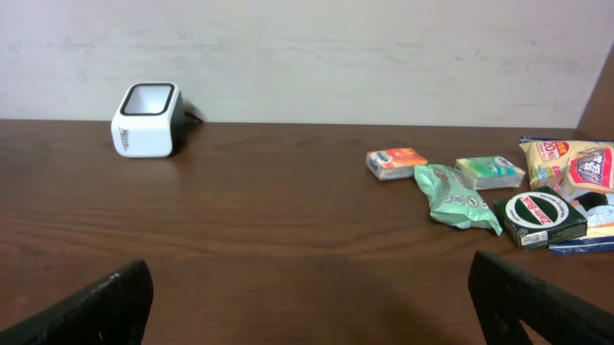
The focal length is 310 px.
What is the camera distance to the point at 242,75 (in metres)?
0.57

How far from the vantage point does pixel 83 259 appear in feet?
1.03

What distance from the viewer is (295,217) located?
375mm

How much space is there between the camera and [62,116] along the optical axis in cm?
60.8

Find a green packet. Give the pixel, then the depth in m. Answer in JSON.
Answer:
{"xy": [460, 199], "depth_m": 0.355}

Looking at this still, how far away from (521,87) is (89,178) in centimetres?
74.8

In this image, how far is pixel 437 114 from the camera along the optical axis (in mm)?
606

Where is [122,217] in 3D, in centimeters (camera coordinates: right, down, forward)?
(-21.8, 5.5, 37.1)

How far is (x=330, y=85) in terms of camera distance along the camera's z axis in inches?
22.66

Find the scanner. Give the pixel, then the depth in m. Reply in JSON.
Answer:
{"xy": [147, 117], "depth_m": 0.450}

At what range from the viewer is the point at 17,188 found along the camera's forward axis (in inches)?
16.50

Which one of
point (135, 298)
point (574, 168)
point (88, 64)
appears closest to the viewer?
point (135, 298)

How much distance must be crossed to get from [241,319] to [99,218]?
22.9 centimetres

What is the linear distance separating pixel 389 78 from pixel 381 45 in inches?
2.41

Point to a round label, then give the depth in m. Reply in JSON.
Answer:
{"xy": [542, 216], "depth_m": 0.337}

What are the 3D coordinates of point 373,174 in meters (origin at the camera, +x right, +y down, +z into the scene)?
(0.102, 0.006, 0.458)

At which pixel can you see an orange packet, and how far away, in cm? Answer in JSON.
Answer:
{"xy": [395, 162], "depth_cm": 44.3}

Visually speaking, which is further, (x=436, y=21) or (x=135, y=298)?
(x=436, y=21)

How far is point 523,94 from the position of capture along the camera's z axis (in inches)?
23.10

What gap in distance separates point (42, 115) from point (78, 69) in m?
0.14

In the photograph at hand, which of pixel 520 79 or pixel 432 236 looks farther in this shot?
pixel 520 79
